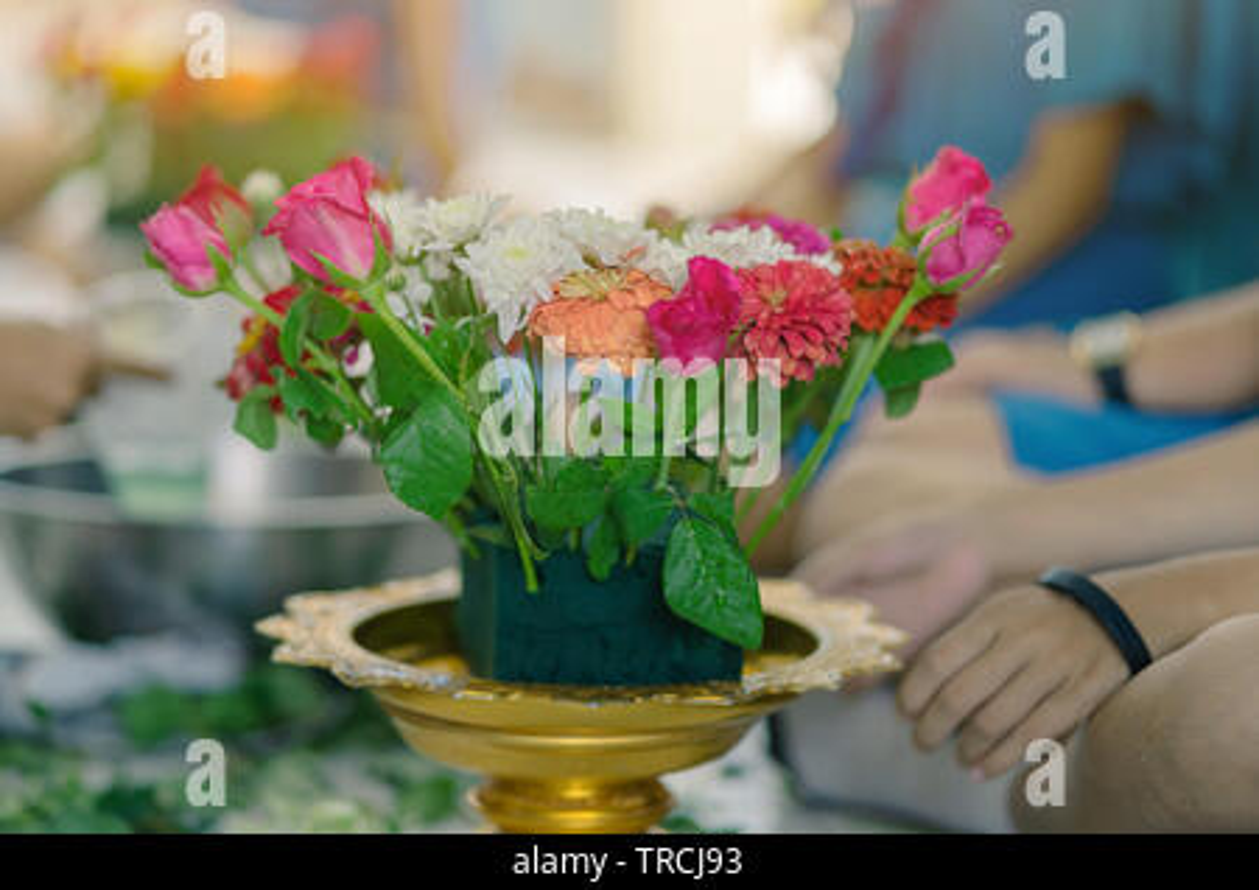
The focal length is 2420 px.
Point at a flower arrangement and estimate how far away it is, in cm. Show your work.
Position in the image: (580, 384)
Opposite edges: (152, 258), (907, 410)
Apparent size = sqrt((907 - 152)**2 + (410 - 258)**2) = 770 px
True size ~ 28.2 cm
Depth = focal length * true size / apparent size = 2420 * 28.2 / 770 = 88.6 cm
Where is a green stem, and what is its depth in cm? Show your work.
Position in the image: (471, 421)
Opposite edges: (376, 284), (535, 589)
Apparent size = sqrt((535 - 376)**2 + (589 - 284)**2) = 344 px
True size ~ 12.8 cm
Depth = focal length * true size / apparent size = 2420 * 12.8 / 344 = 90.0 cm
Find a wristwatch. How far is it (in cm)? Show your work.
Position in the image: (1109, 354)
Opposite edges: (1106, 317), (1112, 401)
Apparent size = sqrt((1112 - 1106)**2 + (401 - 317)**2) = 84 px
True size ~ 5.1 cm
Depth = focal length * true size / apparent size = 2420 * 5.1 / 84 = 146.9 cm
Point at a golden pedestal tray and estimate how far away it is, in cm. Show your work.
Position in the image: (566, 723)
Opposite edges: (275, 656), (896, 667)
Apparent size = sqrt((896 - 275)**2 + (667 - 656)**2) = 621 px
True size ~ 24.0 cm
Depth = focal length * true size / apparent size = 2420 * 24.0 / 621 = 93.5 cm
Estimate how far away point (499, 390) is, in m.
0.881
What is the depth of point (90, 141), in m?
2.109
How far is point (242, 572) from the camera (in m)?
1.285
